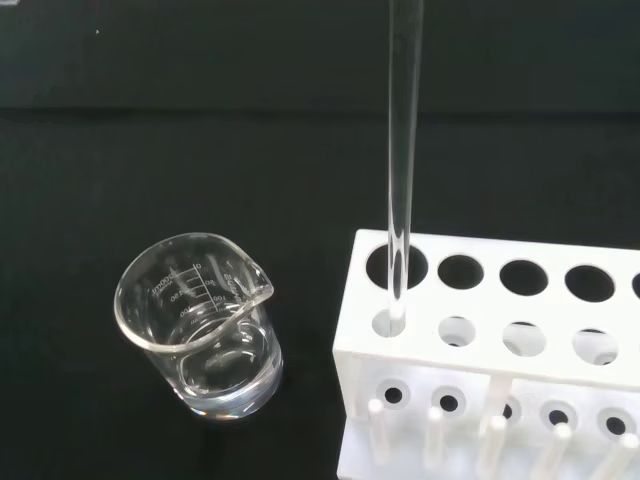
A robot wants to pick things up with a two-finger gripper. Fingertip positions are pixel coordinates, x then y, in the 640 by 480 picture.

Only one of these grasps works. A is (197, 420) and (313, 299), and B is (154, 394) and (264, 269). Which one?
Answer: B

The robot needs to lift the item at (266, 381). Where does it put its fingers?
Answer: [[120, 362], [280, 277]]

